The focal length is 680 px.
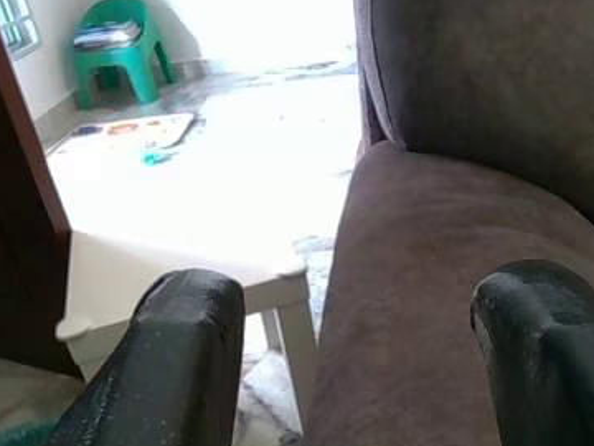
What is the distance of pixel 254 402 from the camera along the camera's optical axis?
1.19 m

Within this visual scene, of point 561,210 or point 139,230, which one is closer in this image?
point 561,210

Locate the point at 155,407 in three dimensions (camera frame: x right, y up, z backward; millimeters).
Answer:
(-14, -18, -64)

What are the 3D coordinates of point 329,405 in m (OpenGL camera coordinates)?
(0.020, -0.111, -0.402)

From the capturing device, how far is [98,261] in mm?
1020

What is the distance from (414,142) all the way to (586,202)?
0.18 meters

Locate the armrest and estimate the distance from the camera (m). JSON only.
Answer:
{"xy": [446, 360], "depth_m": 0.388}

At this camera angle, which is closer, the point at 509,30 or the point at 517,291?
the point at 517,291

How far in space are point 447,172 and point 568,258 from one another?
0.16 meters

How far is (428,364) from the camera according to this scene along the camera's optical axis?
1.278 feet

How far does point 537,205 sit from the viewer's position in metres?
0.61

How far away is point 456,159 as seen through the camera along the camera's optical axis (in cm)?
67.5

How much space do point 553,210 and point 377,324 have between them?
0.864 ft

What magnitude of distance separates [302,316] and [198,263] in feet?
0.56

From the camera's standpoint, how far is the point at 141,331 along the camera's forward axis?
77 mm

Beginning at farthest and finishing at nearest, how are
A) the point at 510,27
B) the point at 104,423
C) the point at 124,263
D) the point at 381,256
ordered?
the point at 124,263 → the point at 510,27 → the point at 381,256 → the point at 104,423

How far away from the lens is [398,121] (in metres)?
0.70

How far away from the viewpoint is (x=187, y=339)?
75mm
